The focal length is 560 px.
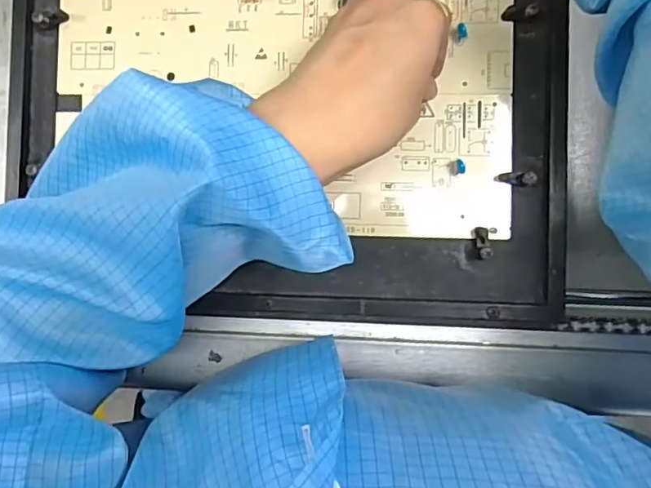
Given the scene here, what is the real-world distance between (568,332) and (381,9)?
0.724 ft

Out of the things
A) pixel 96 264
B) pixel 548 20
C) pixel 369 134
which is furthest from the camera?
pixel 548 20

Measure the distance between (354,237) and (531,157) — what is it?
11.7cm

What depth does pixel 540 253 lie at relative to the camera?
348 mm

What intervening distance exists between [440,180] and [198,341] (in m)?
0.182

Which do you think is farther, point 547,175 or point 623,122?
point 547,175

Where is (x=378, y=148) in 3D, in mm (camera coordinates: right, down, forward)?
(25, -46, 269)

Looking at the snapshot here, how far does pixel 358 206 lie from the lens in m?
0.355

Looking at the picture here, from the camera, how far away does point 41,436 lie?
0.734 ft

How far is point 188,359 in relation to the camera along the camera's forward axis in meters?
0.353

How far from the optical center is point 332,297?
1.158ft

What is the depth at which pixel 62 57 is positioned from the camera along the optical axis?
35.3 centimetres

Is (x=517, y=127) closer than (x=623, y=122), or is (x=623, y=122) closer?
(x=623, y=122)

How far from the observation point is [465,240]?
13.90 inches

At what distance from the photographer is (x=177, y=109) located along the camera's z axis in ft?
0.771

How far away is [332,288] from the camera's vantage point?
1.179 ft

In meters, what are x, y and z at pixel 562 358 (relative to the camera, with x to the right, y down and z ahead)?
(0.138, 0.067, 0.348)

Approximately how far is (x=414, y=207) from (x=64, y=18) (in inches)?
10.22

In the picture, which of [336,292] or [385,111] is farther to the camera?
[336,292]

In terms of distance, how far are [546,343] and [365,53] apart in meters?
0.205

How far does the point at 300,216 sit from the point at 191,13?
0.617ft

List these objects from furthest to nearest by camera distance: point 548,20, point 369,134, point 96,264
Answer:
point 548,20, point 369,134, point 96,264

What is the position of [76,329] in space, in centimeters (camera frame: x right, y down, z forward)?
(-11.2, 3.8, 24.6)
